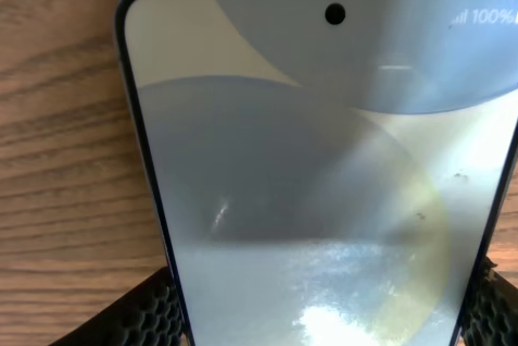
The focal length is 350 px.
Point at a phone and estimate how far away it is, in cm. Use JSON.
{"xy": [331, 94], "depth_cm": 6.6}
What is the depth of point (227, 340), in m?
0.098
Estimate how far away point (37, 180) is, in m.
0.110
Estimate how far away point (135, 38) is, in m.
0.062
